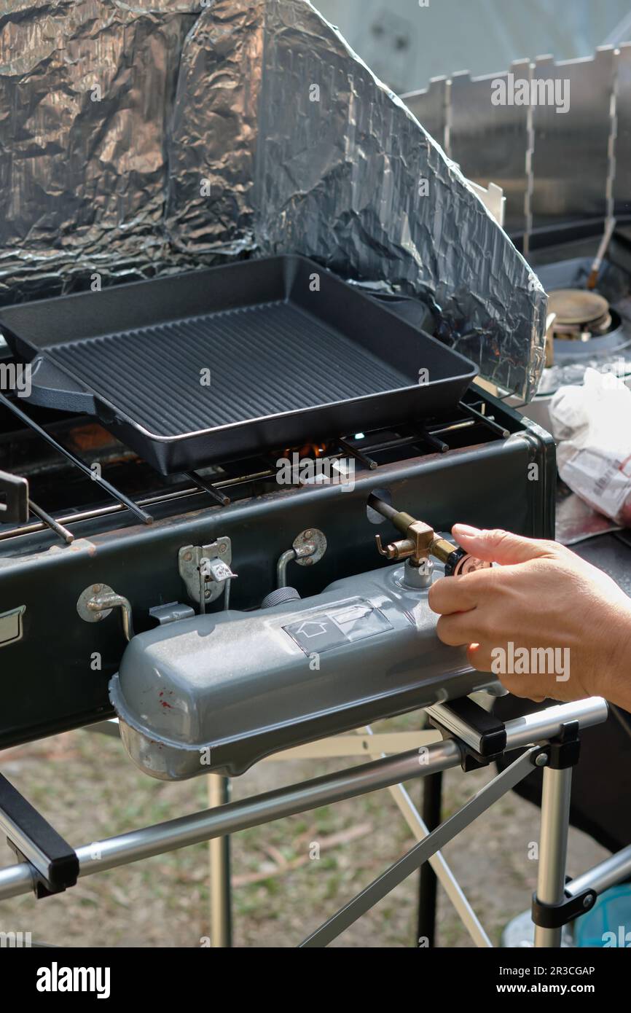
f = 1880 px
**I'd like the distance from the camera to the stove burner ring.
A: 4.00 metres
B: 2.53 metres
C: 1.60 metres**
C

**Let's figure out how wide the stove latch is.
A: 0.02 metres
B: 0.03 metres**
B

**How wide do my fingers need to spread to hold the cooking stand leg at (553, 848) in m?**
0.02 metres.

